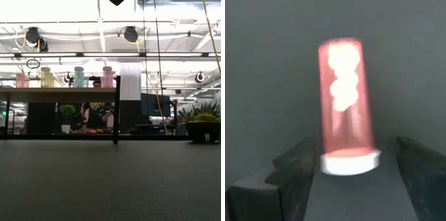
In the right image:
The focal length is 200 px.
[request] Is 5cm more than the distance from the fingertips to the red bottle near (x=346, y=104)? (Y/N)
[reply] Y
